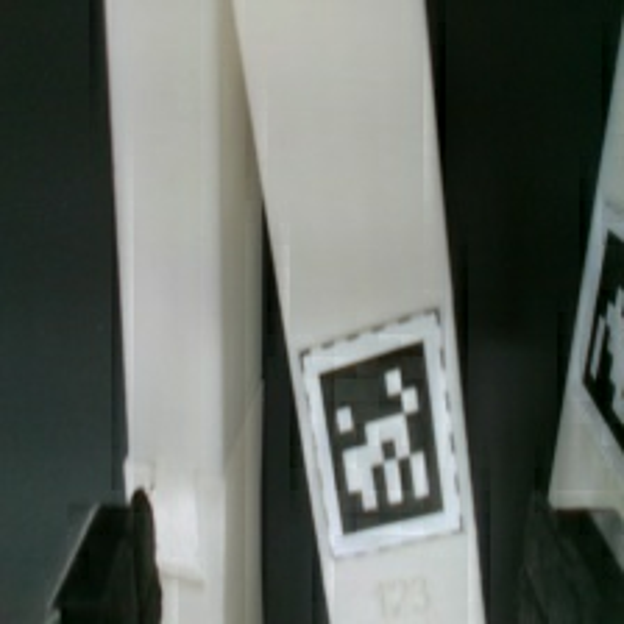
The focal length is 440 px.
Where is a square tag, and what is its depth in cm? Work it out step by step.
Pixel: (377, 402)
Endpoints: (317, 445), (449, 425)
Size in pixels = √((449 − 317)² + (445 − 425)²) = 134 px
Real size ≈ 2.5 cm
Depth = focal length × real size ÷ size in pixels = 440 × 2.5 ÷ 134 = 8.2 cm
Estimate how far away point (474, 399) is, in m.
0.109
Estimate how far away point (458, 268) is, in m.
0.104
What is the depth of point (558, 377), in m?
0.105
